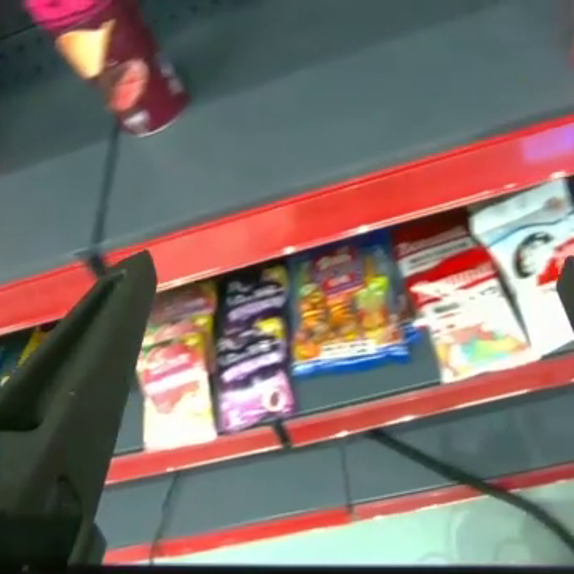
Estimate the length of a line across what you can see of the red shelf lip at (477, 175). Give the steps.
True span ≈ 3.9 cm
Endpoints: (469, 145), (484, 197)
Span in pixels = √((484 − 469)² + (197 − 145)²) = 54 px
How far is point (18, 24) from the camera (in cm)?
54.8
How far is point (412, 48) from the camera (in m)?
0.420
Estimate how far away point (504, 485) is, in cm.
98.7
